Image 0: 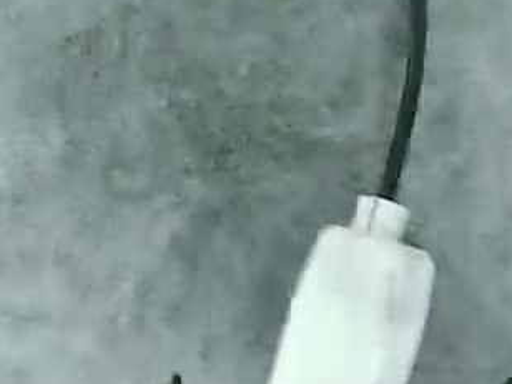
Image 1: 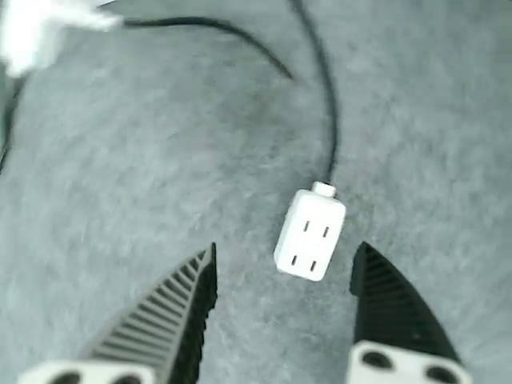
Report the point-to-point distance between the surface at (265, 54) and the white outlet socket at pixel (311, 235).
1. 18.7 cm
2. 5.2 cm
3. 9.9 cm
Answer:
3.
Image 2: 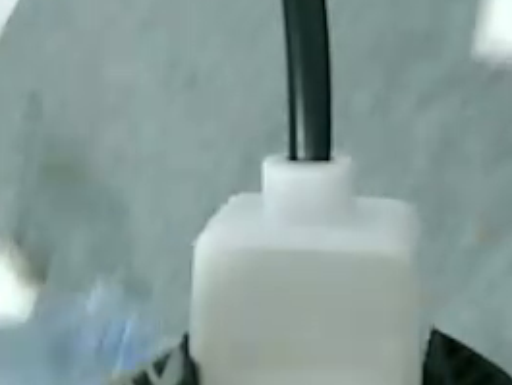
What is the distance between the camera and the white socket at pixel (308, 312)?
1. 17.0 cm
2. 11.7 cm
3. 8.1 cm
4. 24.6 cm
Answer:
2.
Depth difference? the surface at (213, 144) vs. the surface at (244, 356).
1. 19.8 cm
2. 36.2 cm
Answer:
2.
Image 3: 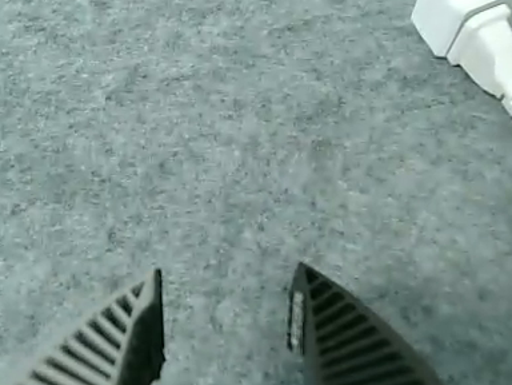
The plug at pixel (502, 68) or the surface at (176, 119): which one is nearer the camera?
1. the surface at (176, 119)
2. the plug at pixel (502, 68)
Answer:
2.
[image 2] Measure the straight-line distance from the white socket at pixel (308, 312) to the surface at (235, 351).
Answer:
1.2 cm
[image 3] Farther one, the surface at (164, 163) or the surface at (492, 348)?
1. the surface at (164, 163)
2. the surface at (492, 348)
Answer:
1.
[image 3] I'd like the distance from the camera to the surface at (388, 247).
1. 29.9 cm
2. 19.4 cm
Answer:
2.
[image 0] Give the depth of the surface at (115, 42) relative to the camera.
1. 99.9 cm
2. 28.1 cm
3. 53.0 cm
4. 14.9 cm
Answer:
4.
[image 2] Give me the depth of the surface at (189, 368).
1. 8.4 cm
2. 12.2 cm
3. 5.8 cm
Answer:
2.
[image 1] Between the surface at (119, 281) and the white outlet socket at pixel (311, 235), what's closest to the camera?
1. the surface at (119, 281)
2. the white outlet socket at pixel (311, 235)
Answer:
2.
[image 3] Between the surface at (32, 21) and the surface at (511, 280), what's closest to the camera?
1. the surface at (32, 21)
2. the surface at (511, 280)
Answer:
2.
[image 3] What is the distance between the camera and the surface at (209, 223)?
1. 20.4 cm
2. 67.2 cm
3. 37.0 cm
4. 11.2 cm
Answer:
1.
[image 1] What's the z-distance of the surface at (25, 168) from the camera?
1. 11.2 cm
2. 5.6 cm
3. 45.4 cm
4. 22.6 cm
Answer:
4.
